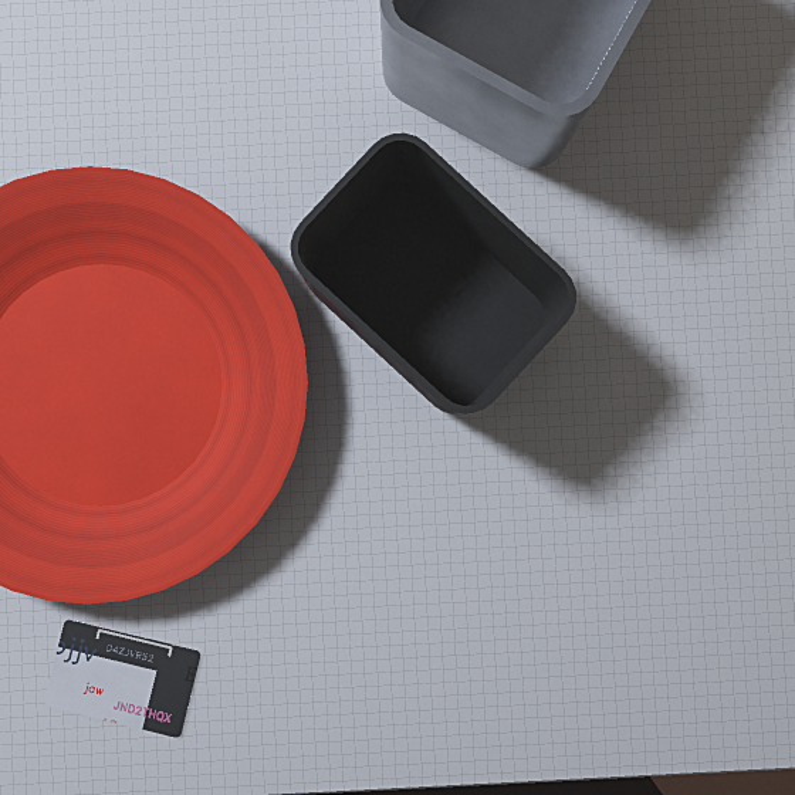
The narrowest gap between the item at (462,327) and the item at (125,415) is 0.5 inches.
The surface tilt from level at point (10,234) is 23°.
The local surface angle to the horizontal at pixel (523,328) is 0°.
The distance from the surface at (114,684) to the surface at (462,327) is 12.0 inches.
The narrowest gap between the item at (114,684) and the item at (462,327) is 8.2 inches.
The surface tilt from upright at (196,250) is 67°.
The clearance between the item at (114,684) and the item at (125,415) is 1.1 inches.
